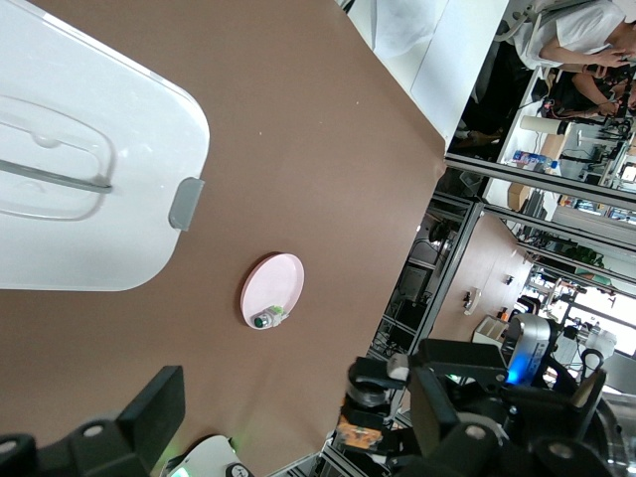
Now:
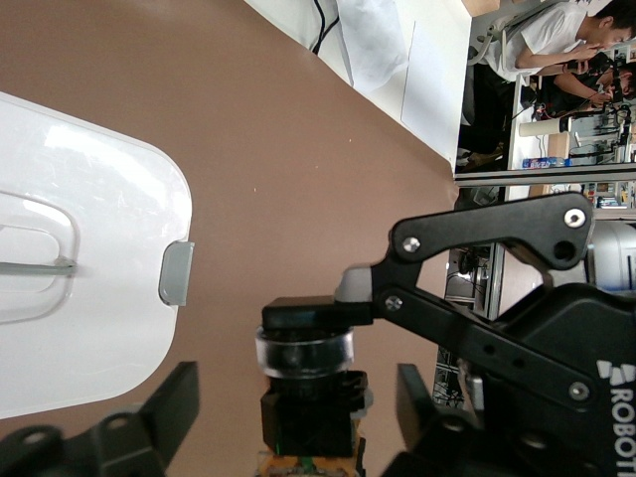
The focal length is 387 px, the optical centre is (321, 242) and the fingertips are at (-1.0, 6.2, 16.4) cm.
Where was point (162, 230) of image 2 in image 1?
[181, 166]
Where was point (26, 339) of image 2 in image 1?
[64, 234]
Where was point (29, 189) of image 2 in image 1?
[83, 115]
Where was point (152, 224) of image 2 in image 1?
[174, 160]
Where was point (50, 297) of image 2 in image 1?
[86, 205]
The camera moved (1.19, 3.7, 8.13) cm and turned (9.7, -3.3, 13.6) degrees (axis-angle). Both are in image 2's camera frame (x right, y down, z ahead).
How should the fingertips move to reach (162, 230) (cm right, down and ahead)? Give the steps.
Same point in image 1: (181, 166)
Lens distortion: small
With the camera's turn undone = (181, 166) rotated by (-9.7, 3.3, -13.6) degrees = (201, 264)
Shift in x = 201 − 162 = 39 px
Pixels from centre = 201 − 321 = -120 px
Depth = (focal length × move right − pixels from centre × move ahead) ÷ shift = (387 × 1.19 − (-120) × 8.13) ÷ 39 = (460.53 − (-975.6)) ÷ 39 = 1436.13 ÷ 39 = 36.8 cm
Right of the camera = (x − centre x) × depth ÷ focal length = (162 − 321) × 36.8 ÷ 387 = -15.1 cm
Down from the camera = (y − centre y) × depth ÷ focal length = (230 − 242) × 36.8 ÷ 387 = -1.1 cm
From the fingertips = (right, down, depth) − fingertips = (-15.1, -1.1, 36.8) − (-1.0, 6.2, 16.4) = (-14.1, -7.3, 20.4) cm
Between the fingers? no
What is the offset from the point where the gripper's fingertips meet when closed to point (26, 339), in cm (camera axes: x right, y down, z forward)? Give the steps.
Same point in image 1: (64, 234)
Lens distortion: small
With the camera's turn undone = (64, 234) rotated by (-9.7, 3.3, -13.6) degrees = (102, 356)
Shift in x = 102 − 26 = 76 px
Pixels from centre = 102 − 321 = -219 px
Depth = (focal length × move right − pixels from centre × move ahead) ÷ shift = (387 × 1.19 − (-219) × 8.13) ÷ 76 = (460.53 − (-1780.47)) ÷ 76 = 2241 ÷ 76 = 29.5 cm
Right of the camera ≈ -22.8 cm
Down from the camera ≈ 7.5 cm
From the fingertips = (right, down, depth) − fingertips = (-22.8, 7.5, 29.5) − (-1.0, 6.2, 16.4) = (-21.8, 1.3, 13.1) cm
Between the fingers? no
